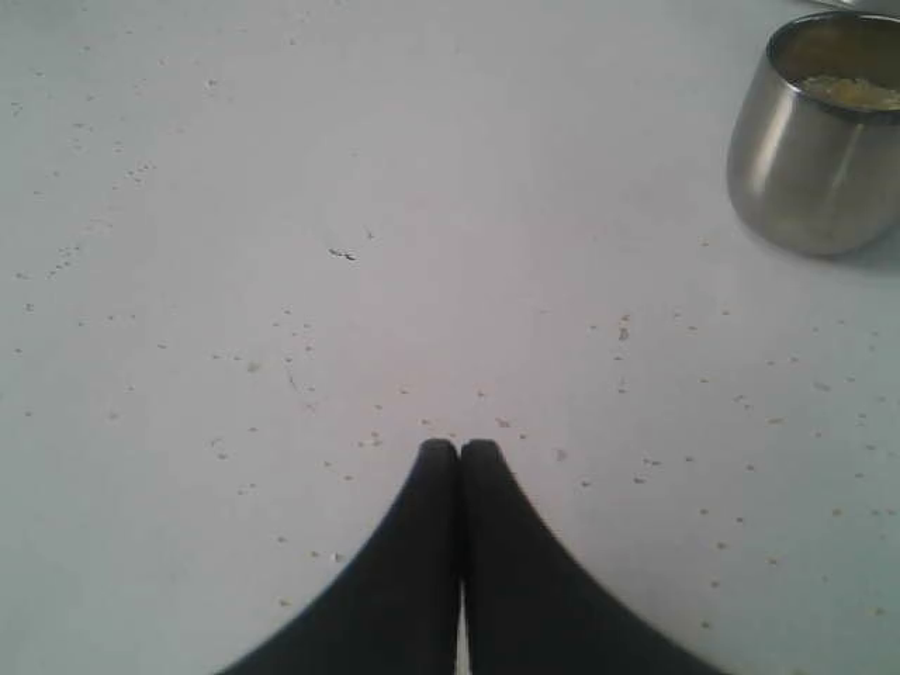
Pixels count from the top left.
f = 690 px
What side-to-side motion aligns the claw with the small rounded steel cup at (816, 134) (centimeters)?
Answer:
Right 12.6 centimeters.
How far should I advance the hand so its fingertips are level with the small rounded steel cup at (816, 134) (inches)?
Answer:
5.8 inches.
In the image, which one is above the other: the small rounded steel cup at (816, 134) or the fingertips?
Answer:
The small rounded steel cup at (816, 134).
